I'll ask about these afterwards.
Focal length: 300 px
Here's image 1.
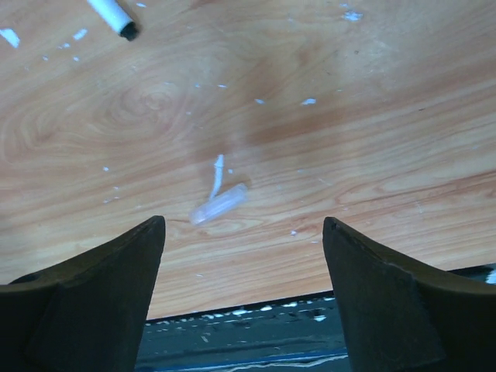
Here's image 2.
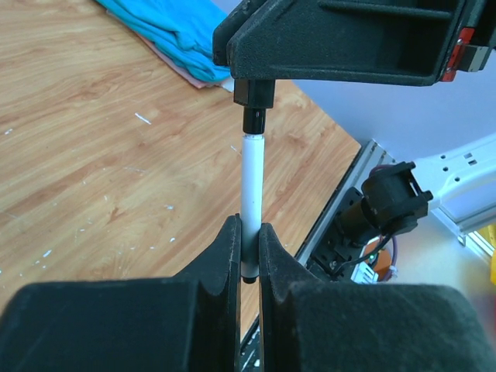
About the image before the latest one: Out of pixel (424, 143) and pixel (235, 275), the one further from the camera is pixel (235, 275).
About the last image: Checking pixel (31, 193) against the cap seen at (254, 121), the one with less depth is the cap seen at (254, 121).
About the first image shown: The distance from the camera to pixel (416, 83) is 0.147 metres.
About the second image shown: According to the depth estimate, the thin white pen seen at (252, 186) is 0.125 metres from the camera.
